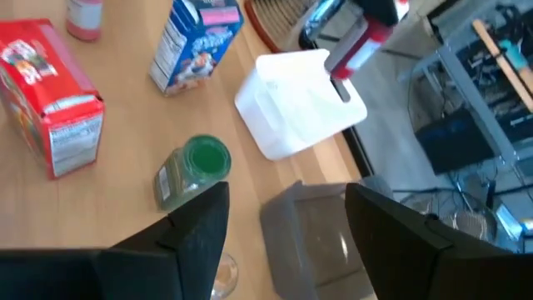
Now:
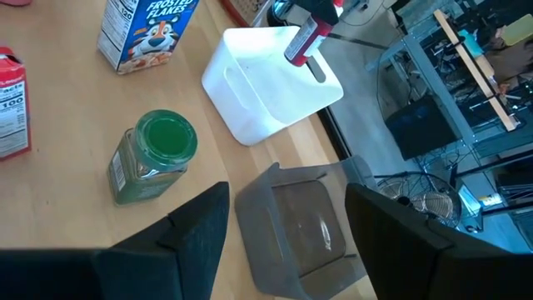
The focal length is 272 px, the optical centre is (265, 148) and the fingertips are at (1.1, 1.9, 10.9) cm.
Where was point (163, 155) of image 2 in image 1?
[203, 173]
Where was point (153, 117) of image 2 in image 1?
[197, 142]
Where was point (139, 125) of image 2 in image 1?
[185, 148]
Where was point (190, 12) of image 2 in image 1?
[227, 44]
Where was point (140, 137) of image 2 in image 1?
[185, 158]
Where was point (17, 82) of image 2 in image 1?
[98, 113]
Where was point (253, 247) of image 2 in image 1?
[275, 256]
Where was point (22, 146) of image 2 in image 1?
[91, 159]
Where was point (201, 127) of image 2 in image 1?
[232, 143]
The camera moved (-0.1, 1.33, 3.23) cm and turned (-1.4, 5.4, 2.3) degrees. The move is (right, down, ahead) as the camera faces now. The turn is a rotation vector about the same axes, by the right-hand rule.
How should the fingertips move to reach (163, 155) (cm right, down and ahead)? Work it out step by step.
Match in image 1: (203, 173)
Lens distortion: small
Without the rotation = (203, 173) rotated by (1.4, -5.4, -2.3) degrees = (176, 170)
Disparity in y = 170 - 155 = 15 px
Pixels from centre = 170 - 148 = 22 px
Depth = (focal length * move down - pixels from centre * move ahead) / disparity = (272 * 1.33 - 22 * 3.23) / 15 = (361.76 - 71.06) / 15 = 290.7 / 15 = 19.4 cm
Right of the camera = (x - centre x) * depth / focal length = (163 - 265) * 19.4 / 272 = -7.3 cm
Down from the camera = (y - centre y) * depth / focal length = (155 - 148) * 19.4 / 272 = 0.5 cm
Offset = (right, down, depth) - fingertips = (-7.3, 0.5, 19.4) - (1.1, 1.9, 10.9) = (-8.4, -1.4, 8.5) cm
Is that point where the fingertips would close? no
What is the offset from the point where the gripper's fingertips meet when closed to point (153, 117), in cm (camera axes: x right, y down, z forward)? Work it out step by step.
Match in image 1: (197, 142)
Lens distortion: small
Without the rotation = (197, 142) rotated by (1.4, -5.4, -2.3) degrees = (169, 138)
Disparity in y = 138 - 117 = 21 px
Pixels from centre = 138 - 148 = -10 px
Depth = (focal length * move down - pixels from centre * move ahead) / disparity = (272 * 1.33 - (-10) * 3.23) / 21 = (361.76 - (-32.3)) / 21 = 394.06 / 21 = 18.8 cm
Right of the camera = (x - centre x) * depth / focal length = (153 - 265) * 18.8 / 272 = -7.7 cm
Down from the camera = (y - centre y) * depth / focal length = (117 - 148) * 18.8 / 272 = -2.1 cm
Offset = (right, down, depth) - fingertips = (-7.7, -2.1, 18.8) - (1.1, 1.9, 10.9) = (-8.8, -4.0, 7.9) cm
Is that point where the fingertips would close? no
